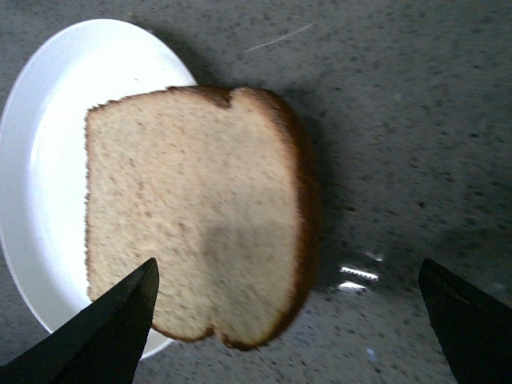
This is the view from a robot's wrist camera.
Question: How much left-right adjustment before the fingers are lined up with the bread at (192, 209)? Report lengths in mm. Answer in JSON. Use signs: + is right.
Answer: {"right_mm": -34}

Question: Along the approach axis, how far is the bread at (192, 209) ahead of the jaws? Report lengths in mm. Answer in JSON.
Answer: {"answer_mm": 32}

